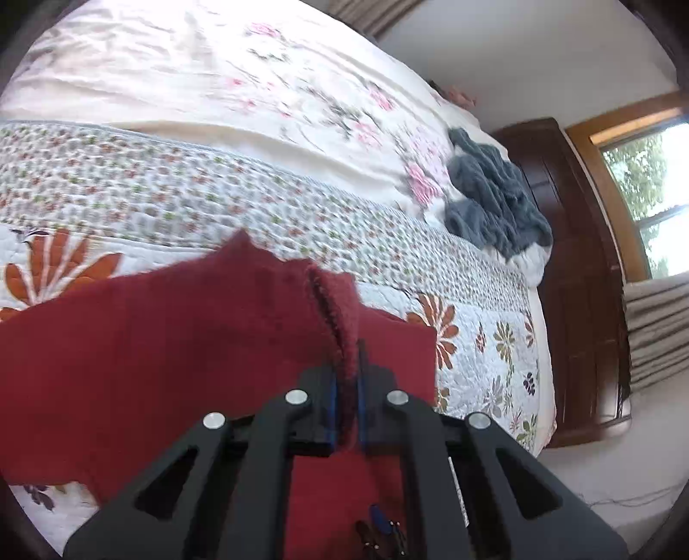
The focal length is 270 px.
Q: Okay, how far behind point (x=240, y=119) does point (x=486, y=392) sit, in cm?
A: Roughly 22.4 cm farther from the camera.
